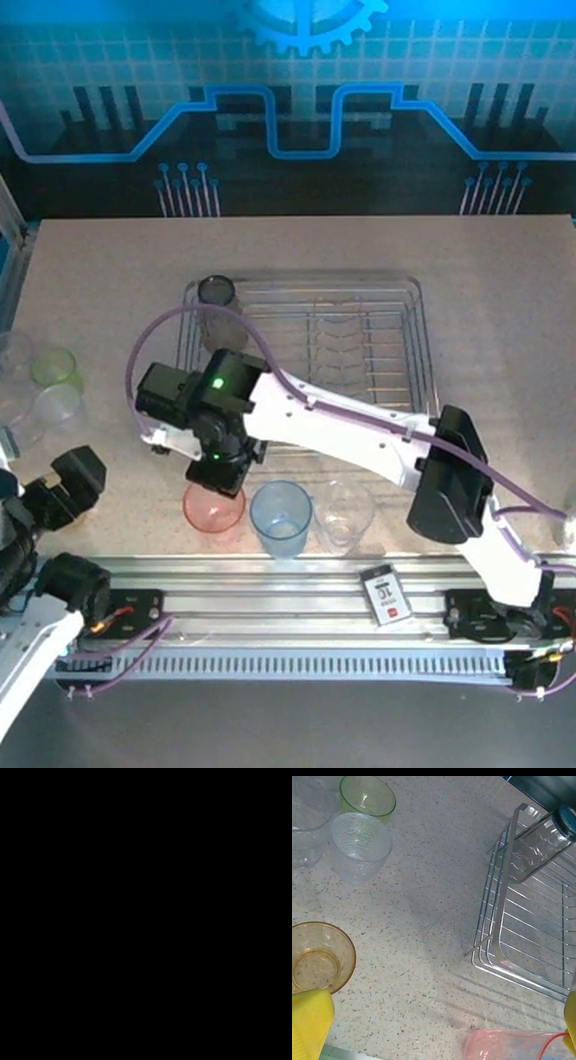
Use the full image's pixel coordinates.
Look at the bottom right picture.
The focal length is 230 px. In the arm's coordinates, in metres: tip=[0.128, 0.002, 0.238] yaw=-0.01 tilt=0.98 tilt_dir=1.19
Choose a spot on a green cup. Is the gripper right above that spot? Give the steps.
Green cup: pixel (367, 797)
Spot straight below the gripper: (358, 1013)
Gap right in the picture ≈ -0.039 m (measured parallel to the ground, though from here the point appears right of the landing spot)
Gap up in the picture ≈ 0.300 m
Picture right, in the arm's axes = (cos(yaw), sin(yaw)) = (cos(-0.01), sin(-0.01)) = (1.000, -0.010)
Picture up, in the arm's axes = (-sin(yaw), cos(yaw)) = (0.010, 1.000)
Move = gap right × picture right + gap up × picture up = -0.039 × (1.000, -0.010) + 0.300 × (0.010, 1.000) = (-0.036, 0.300) m
Target = tip + move = (0.128, 0.002) + (-0.036, 0.300) = (0.092, 0.302) m
Distance to move = √((-0.036)² + 0.300²) = 0.302 m
Lined up (within 0.02 m)? 0.302 ≥ 0.02, so no
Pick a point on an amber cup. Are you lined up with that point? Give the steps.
Amber cup: pixel (310, 957)
Spot straight below the gripper: (358, 1013)
Gap right in the picture ≈ -0.066 m
Gap up in the picture ≈ 0.059 m
Picture right, in the arm's axes = (cos(yaw), sin(yaw)) = (cos(-0.01), sin(-0.01)) = (1.000, -0.010)
Picture up, in the arm's axes = (-sin(yaw), cos(yaw)) = (0.010, 1.000)
Move = gap right × picture right + gap up × picture up = -0.066 × (1.000, -0.010) + 0.059 × (0.010, 1.000) = (-0.065, 0.060) m
Target = tip + move = (0.128, 0.002) + (-0.065, 0.060) = (0.063, 0.062) m
Distance to move = √((-0.065)² + 0.060²) = 0.088 m
Lined up (within 0.02 m)? 0.088 ≥ 0.02, so no
